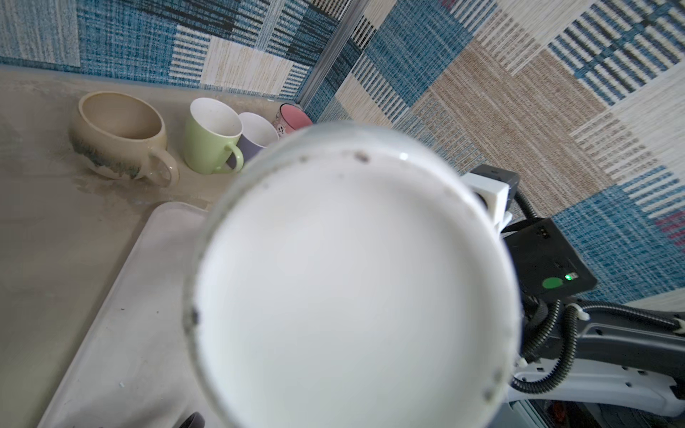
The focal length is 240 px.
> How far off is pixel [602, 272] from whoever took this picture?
50.6 centimetres
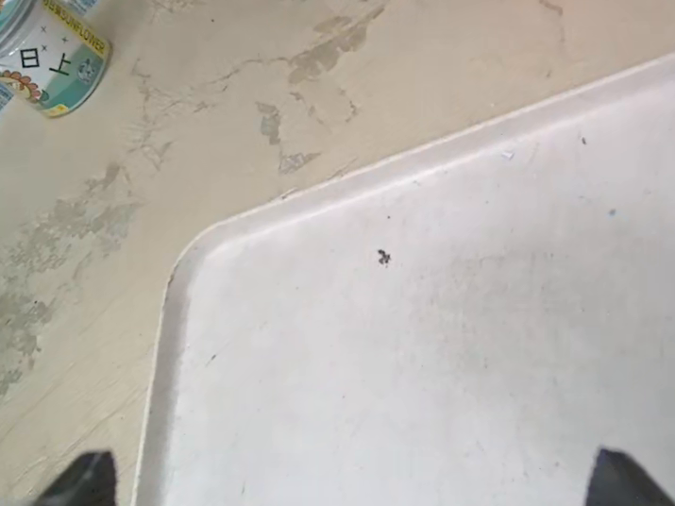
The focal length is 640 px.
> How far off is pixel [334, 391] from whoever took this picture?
29.4 centimetres
